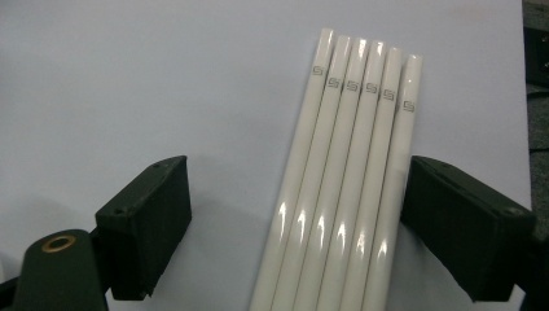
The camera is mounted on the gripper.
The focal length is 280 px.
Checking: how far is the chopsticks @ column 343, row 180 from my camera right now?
The camera is 10.2 cm from the chopsticks @ column 343, row 180.

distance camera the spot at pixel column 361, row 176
Maybe 10.3 cm.

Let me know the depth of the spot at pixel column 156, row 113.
I'd estimate 12.3 cm.

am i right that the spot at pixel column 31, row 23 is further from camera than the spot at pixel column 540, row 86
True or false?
false

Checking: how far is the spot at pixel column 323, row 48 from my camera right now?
Somewhere near 13.3 cm.

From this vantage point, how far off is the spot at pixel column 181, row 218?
I'd estimate 8.6 cm.

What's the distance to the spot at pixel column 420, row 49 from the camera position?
The depth is 14.1 cm.

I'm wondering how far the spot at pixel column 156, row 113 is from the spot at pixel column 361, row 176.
I'd say 9.0 cm.

